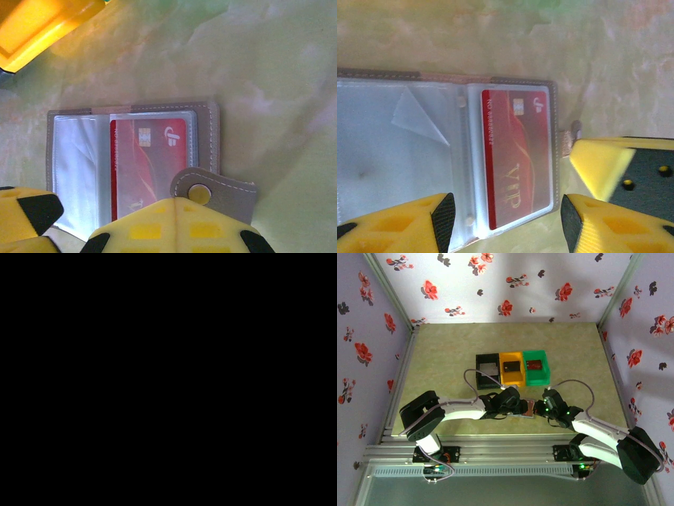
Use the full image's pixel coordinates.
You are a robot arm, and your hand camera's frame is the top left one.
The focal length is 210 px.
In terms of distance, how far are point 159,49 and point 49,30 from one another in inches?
3.02

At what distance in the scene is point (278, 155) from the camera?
0.097 meters

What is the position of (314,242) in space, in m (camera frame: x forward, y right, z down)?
(0.089, 0.062, 0.049)

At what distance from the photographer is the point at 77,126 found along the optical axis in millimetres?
163

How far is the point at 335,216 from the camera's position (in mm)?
85

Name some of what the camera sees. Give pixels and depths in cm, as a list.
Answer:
- card holder [209,136]: 11.2 cm

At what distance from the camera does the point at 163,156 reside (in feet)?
0.392

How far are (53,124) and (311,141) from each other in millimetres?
188

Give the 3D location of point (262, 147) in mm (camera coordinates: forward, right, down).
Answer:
(100, 45, 10)

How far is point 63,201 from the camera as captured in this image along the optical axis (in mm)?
174

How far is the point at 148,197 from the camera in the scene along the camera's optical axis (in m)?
0.125

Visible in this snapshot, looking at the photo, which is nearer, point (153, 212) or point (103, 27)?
point (153, 212)

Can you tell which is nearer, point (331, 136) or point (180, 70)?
point (331, 136)

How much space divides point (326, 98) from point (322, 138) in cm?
1.7

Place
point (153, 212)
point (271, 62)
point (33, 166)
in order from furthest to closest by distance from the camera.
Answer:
point (33, 166)
point (271, 62)
point (153, 212)

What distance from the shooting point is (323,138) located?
0.087 metres

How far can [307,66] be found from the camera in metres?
0.090

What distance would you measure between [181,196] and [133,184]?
0.156ft
